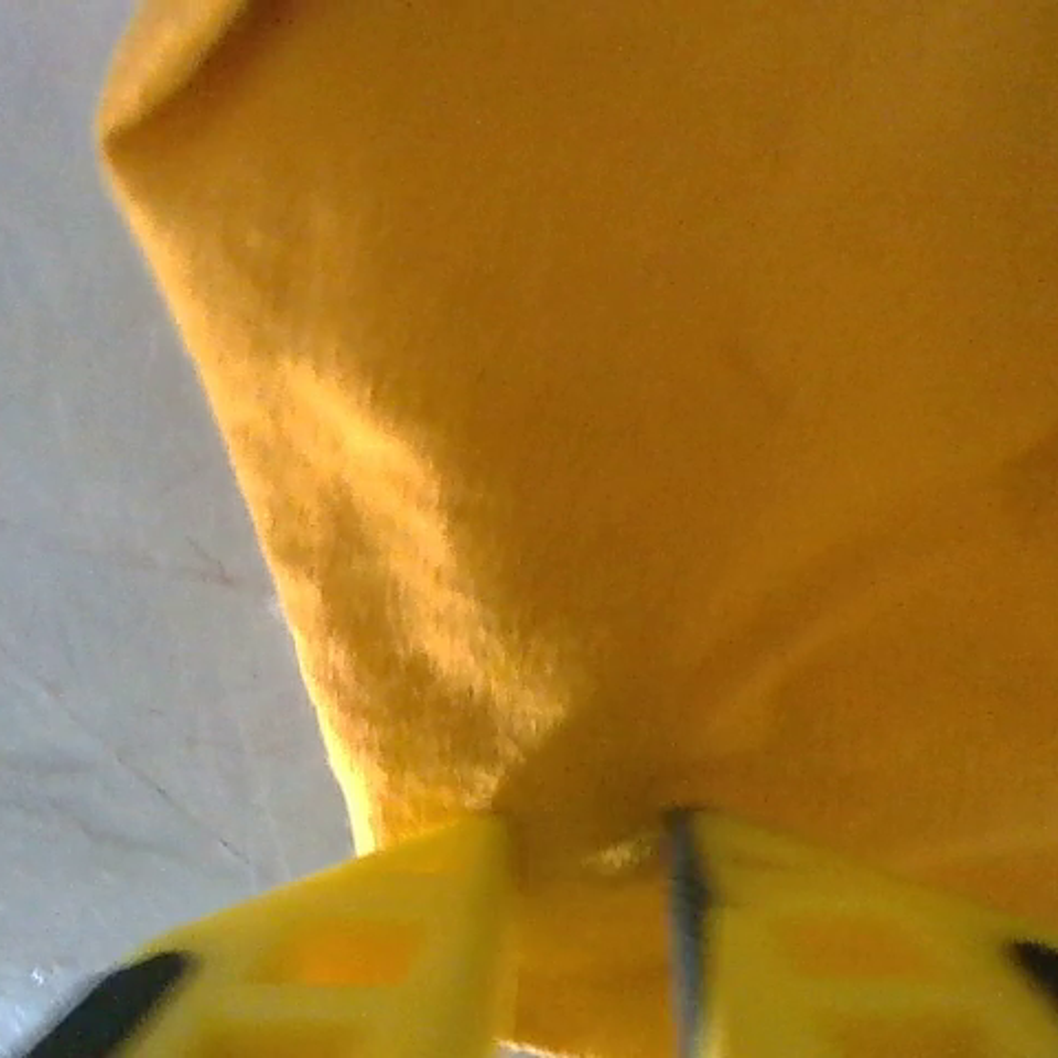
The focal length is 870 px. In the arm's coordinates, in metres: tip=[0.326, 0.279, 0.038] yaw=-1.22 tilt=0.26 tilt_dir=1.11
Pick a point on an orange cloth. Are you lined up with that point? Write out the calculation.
Orange cloth: pixel (765, 375)
Where the gripper would land: (602, 821)
Gap right in the picture ~ 0.017 m
Gap up in the picture ~ 0.050 m
Picture right, in the arm's axes = (cos(yaw), sin(yaw)) = (cos(-1.22), sin(-1.22)) = (0.344, -0.939)
Picture up, in the arm's axes = (-sin(yaw), cos(yaw)) = (0.939, 0.344)
Move = gap right * picture right + gap up * picture up = 0.017 * (0.344, -0.939) + 0.050 * (0.939, 0.344) = (0.053, 0.001) m
Goal = tip + move = (0.326, 0.279) + (0.053, 0.001) = (0.379, 0.280) m
Length of the move = sqrt(0.053**2 + 0.001**2) = 0.053 m
Lined up (within 0.02 m)? 0.053 >= 0.02, so no
